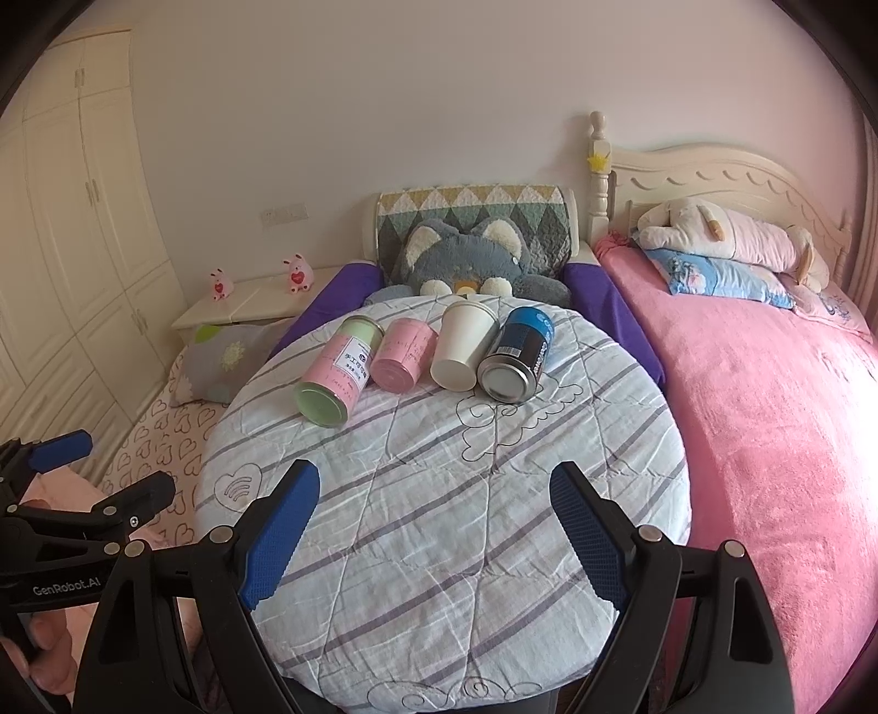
[INFO] the striped quilt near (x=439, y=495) camera distance: 28.5 cm
[INFO] the blue can near (x=518, y=354) camera distance: 32.8 cm
[INFO] the small pink can near (x=404, y=354) camera distance: 36.8 cm
[INFO] the white paper cup camera distance: 36.5 cm
